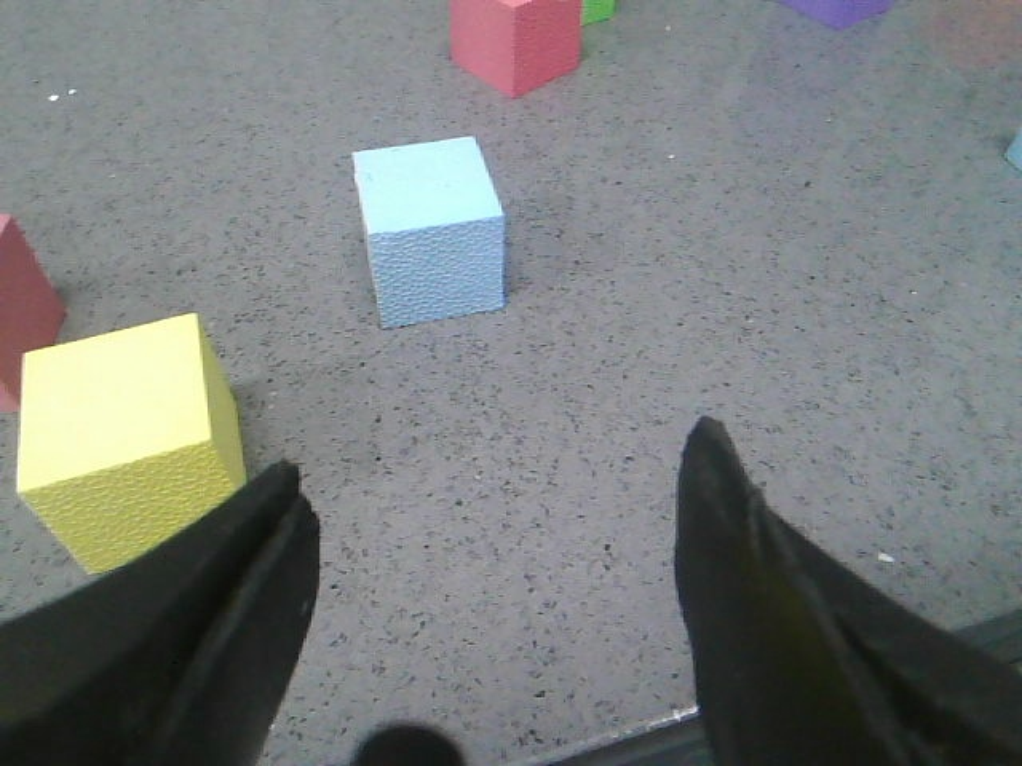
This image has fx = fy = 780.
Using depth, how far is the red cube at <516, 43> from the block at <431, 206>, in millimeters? 187 millimeters
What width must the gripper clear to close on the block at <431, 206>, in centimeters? 6.0 centimeters
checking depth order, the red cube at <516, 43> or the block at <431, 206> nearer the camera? The block
